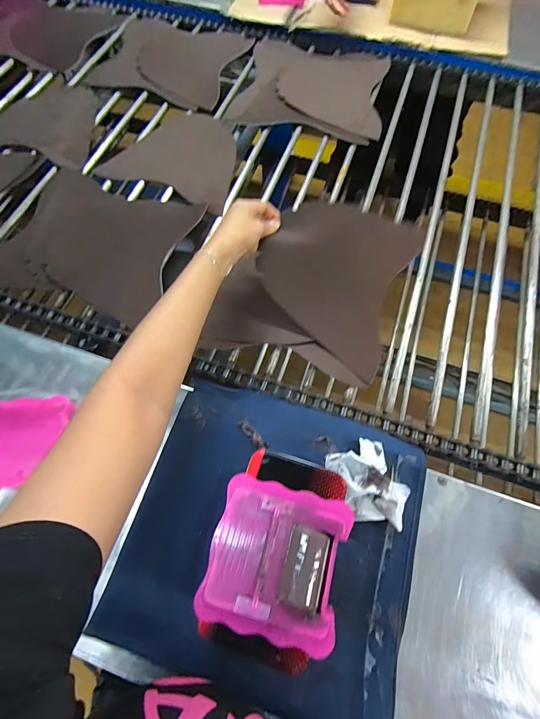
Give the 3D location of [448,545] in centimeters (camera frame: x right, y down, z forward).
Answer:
(20.2, 21.1, 40.0)

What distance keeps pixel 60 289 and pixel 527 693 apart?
2.450ft

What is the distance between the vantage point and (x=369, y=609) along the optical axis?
37.1 centimetres

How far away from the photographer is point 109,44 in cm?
81.1

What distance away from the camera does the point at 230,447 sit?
1.409 ft

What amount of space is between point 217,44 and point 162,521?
0.982 m

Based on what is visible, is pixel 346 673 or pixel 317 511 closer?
pixel 317 511

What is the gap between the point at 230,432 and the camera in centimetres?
43.9

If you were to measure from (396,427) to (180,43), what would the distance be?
95.5cm

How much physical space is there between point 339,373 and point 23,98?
0.874m

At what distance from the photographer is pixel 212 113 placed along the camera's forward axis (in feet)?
2.412

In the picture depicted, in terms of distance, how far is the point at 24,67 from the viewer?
78.3cm

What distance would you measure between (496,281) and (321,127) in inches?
17.37

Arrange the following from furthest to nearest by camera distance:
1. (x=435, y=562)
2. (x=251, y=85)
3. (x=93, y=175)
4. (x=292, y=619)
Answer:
(x=251, y=85) → (x=93, y=175) → (x=435, y=562) → (x=292, y=619)

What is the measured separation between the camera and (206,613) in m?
0.266

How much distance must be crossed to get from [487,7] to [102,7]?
3.036 feet

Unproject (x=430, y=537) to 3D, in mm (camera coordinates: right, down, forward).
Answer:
(183, 203, 403)

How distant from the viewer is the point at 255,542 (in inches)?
11.10

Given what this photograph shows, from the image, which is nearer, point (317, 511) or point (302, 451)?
point (317, 511)

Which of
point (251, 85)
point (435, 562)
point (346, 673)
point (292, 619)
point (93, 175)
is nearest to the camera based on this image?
point (292, 619)

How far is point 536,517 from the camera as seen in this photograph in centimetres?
40.9

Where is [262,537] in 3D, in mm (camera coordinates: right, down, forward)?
(-6, 143, 283)

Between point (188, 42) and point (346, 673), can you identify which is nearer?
point (346, 673)
